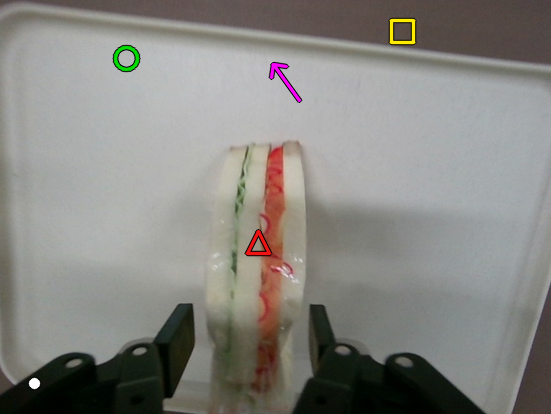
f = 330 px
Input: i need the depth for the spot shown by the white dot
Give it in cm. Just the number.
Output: 9.7
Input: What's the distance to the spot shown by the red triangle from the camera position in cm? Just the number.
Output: 17.3
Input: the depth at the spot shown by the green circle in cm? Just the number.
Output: 20.9
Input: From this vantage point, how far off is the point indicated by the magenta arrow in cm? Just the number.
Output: 20.8
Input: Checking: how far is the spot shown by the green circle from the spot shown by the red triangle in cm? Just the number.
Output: 14.6
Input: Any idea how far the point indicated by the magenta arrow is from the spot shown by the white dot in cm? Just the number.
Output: 19.3
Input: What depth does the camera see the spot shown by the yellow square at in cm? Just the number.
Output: 20.3
